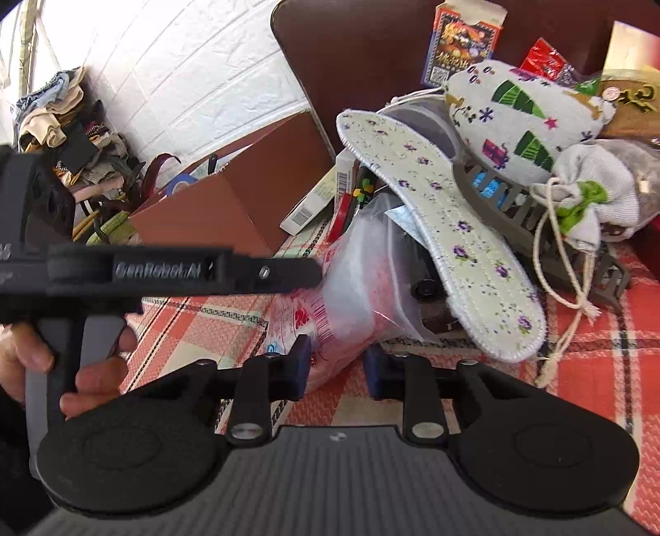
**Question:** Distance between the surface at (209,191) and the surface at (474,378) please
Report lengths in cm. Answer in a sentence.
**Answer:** The distance separating the surface at (209,191) and the surface at (474,378) is roughly 28.2cm.

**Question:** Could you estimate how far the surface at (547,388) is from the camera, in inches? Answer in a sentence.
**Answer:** Measured from the camera, the surface at (547,388) is 4.6in away.

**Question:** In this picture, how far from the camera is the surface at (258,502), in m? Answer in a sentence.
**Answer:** Seen from the camera, the surface at (258,502) lies at a depth of 0.037m.

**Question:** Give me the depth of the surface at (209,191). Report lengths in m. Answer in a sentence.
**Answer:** In this image, the depth of the surface at (209,191) is roughly 0.279m.

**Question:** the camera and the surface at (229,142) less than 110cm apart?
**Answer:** Yes

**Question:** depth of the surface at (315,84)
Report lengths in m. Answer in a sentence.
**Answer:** The camera sees the surface at (315,84) at a depth of 0.328m.

